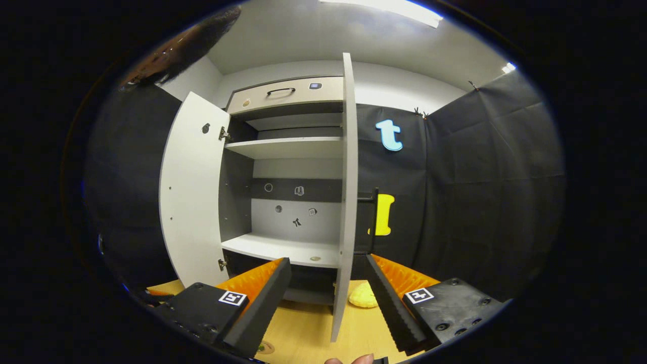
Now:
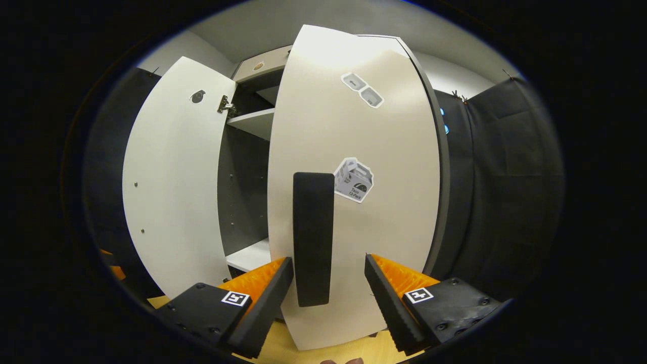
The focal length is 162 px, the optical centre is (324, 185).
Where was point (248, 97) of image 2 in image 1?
[239, 125]
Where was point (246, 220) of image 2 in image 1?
[236, 217]
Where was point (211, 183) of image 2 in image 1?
[214, 189]
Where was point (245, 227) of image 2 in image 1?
[235, 223]
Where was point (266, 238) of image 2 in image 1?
[250, 232]
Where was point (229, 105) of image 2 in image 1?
[226, 134]
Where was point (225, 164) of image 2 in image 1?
[223, 176]
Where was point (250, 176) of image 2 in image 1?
[239, 185]
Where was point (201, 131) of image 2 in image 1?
[209, 154]
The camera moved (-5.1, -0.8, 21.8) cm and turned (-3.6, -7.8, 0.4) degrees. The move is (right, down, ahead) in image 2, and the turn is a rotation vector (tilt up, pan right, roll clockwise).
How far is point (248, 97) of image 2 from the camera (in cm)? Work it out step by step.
Match in image 1: (239, 125)
Lens distortion: too large to triangulate
Depth ~ 42.2 cm
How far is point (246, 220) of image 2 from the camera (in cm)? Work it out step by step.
Match in image 1: (236, 217)
Lens distortion: too large to triangulate
Depth ~ 49.2 cm
